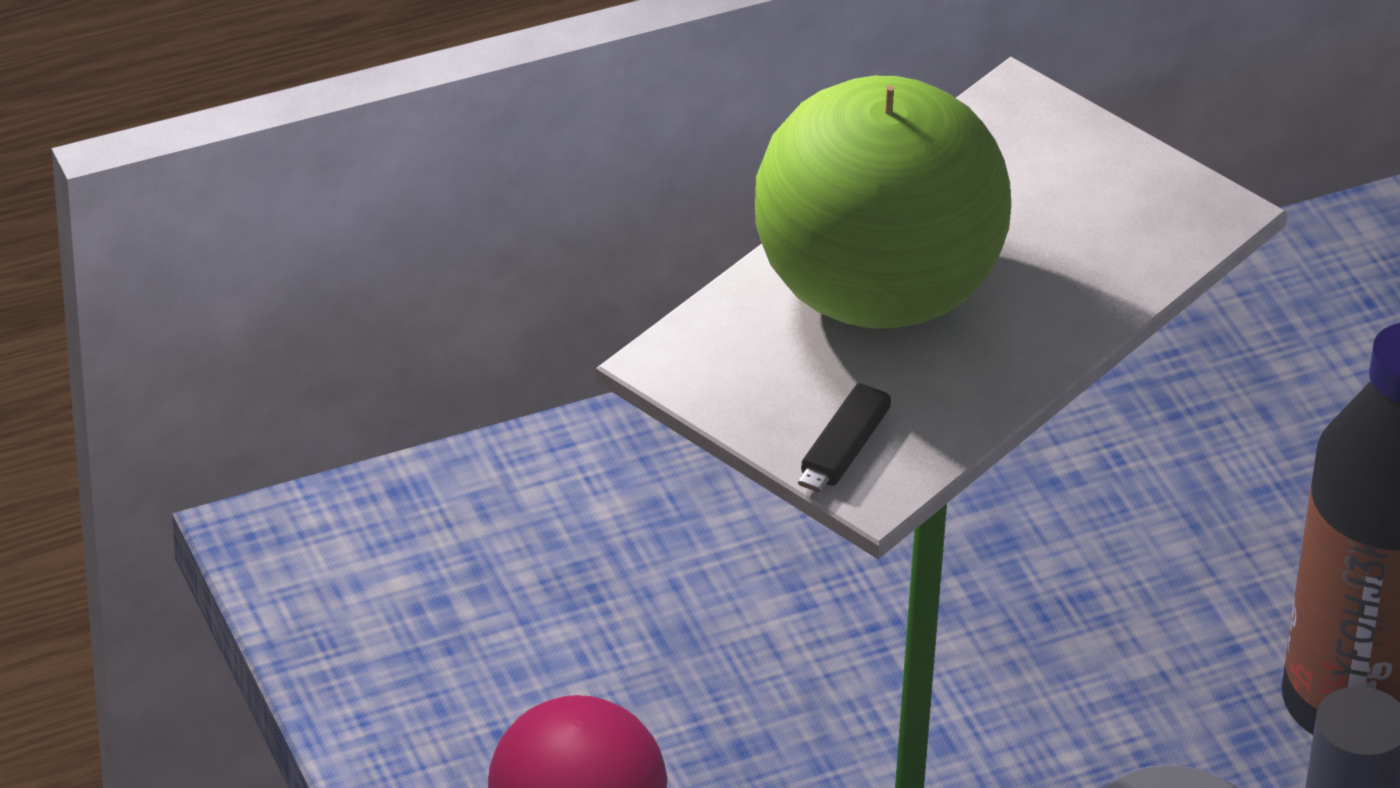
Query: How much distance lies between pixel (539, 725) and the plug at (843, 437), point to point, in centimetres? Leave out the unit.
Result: 30
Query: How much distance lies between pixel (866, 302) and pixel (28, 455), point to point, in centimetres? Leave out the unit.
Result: 148
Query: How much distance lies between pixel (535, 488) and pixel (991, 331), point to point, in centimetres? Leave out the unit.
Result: 43
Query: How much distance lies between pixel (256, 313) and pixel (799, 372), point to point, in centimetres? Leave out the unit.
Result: 50
